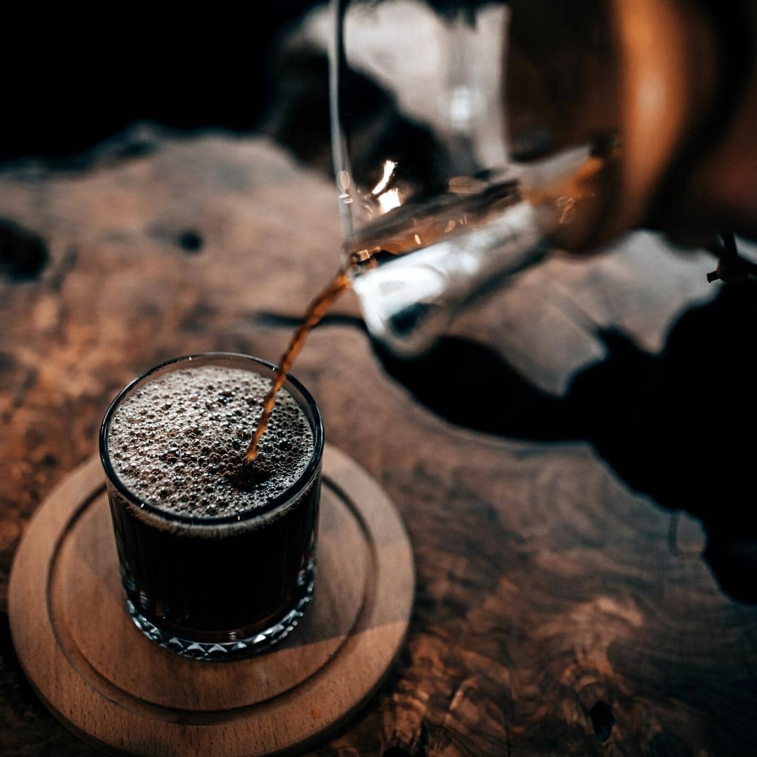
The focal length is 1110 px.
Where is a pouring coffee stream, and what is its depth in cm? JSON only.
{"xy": [294, 351], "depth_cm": 43.9}
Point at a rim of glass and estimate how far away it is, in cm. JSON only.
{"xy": [216, 518], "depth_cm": 36.8}
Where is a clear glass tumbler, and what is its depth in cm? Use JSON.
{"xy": [218, 552], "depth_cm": 38.4}
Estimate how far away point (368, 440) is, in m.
0.509
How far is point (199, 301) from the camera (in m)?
0.568
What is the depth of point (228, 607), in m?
0.407
